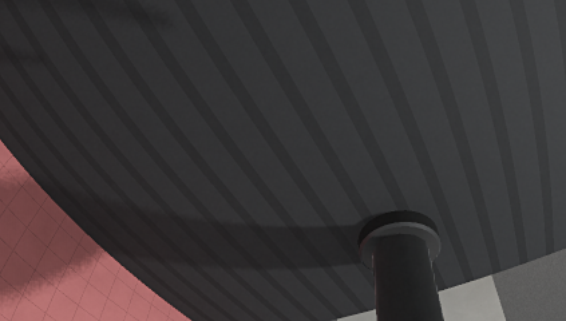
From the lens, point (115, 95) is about 32 cm away.
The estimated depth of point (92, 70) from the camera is 31 cm.
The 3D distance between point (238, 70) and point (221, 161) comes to 9 cm.
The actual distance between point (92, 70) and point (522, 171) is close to 42 cm.
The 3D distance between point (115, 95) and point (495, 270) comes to 48 cm.
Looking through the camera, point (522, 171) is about 31 cm away.
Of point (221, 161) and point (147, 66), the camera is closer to point (147, 66).
